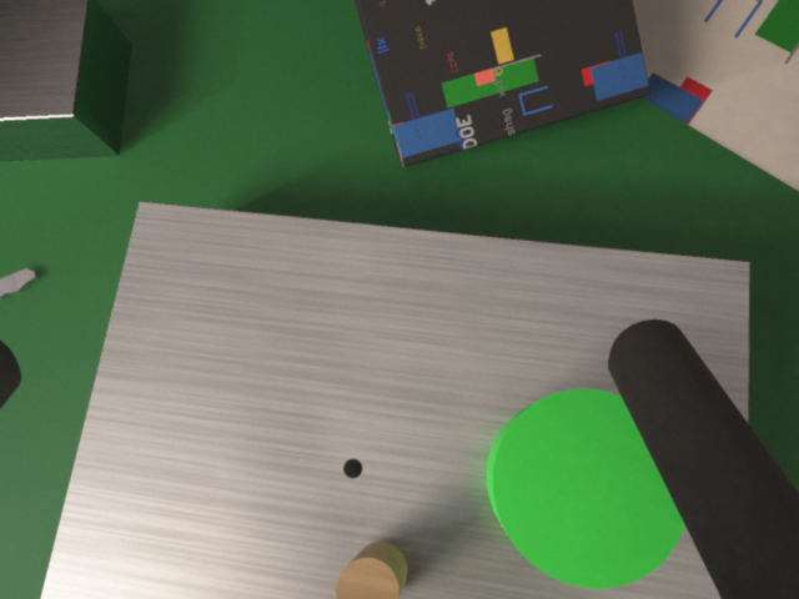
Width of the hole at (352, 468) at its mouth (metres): 0.006m
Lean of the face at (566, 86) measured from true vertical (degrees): 64°
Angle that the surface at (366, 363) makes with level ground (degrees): 0°
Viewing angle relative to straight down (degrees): 15°
